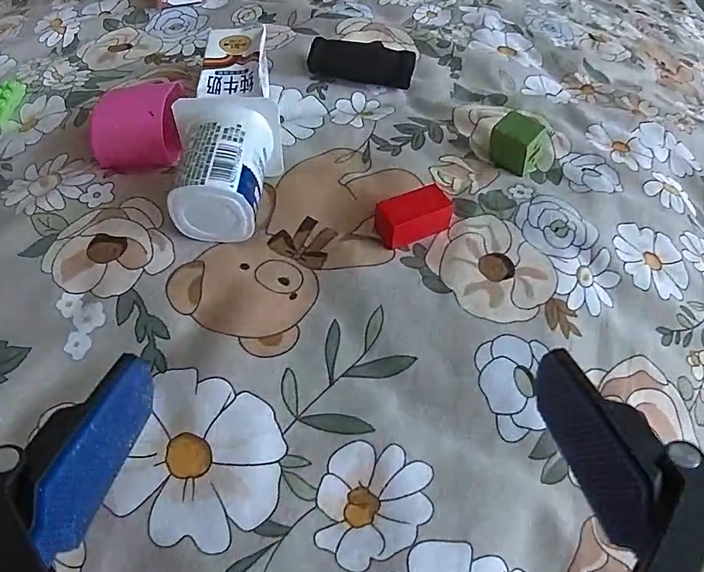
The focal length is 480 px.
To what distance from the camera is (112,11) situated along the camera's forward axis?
432mm

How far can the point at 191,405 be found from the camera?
7.65 inches

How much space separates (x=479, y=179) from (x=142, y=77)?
0.29 m

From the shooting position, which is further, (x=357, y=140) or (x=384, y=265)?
(x=357, y=140)

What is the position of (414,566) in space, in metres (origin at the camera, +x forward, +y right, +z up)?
(0.161, 0.024, -0.110)

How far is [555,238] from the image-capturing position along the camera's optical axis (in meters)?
0.27

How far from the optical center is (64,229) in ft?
0.81

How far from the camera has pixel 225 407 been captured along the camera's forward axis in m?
0.20

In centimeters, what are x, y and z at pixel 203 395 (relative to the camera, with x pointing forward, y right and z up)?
(19.8, -6.5, -4.9)

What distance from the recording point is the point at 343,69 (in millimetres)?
352

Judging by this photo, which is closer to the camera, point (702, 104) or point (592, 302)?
point (592, 302)

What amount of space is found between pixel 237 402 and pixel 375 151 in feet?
0.64

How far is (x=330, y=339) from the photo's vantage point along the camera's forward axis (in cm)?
22.4

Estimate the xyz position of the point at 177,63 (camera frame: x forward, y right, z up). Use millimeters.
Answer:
(373, -158, 196)

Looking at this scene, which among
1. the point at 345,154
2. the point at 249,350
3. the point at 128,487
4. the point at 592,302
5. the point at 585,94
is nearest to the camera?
the point at 128,487

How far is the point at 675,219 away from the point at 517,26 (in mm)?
308

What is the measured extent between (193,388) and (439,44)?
380mm

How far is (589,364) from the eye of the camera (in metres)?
0.22

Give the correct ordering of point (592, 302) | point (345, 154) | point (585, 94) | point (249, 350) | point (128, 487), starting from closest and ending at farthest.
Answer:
point (128, 487), point (249, 350), point (592, 302), point (345, 154), point (585, 94)

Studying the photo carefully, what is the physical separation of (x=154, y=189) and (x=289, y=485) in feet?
0.65

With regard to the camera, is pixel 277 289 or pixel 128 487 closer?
pixel 128 487

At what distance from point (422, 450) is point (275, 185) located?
0.18m

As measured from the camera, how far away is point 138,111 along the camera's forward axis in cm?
26.3
